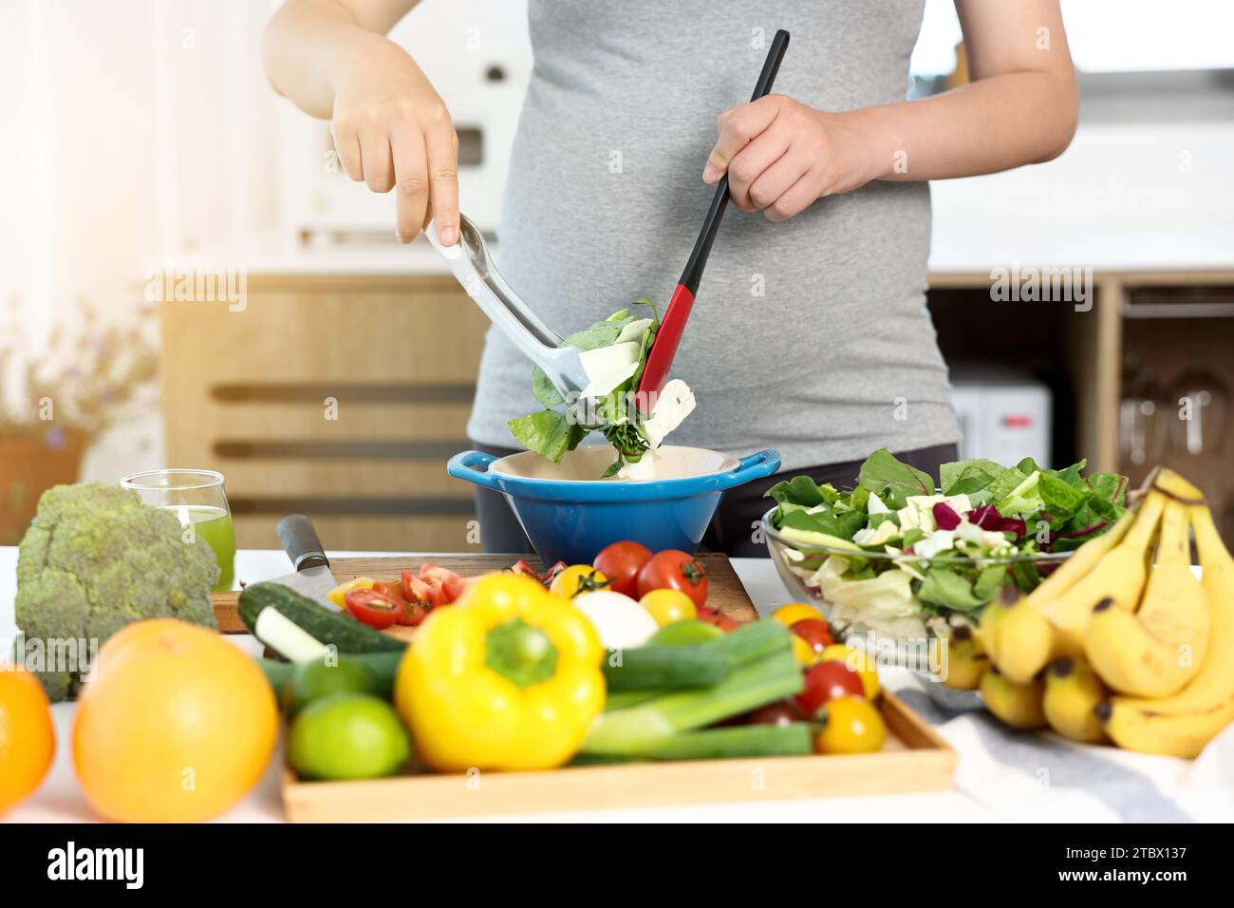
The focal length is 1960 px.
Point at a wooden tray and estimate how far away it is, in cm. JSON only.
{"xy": [633, 782], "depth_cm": 107.4}
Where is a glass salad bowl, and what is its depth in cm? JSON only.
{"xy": [897, 592], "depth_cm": 124.1}
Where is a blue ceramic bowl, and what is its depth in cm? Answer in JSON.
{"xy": [612, 501], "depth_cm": 139.8}
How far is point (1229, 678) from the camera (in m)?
1.12
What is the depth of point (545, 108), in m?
1.69
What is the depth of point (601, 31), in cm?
162.8
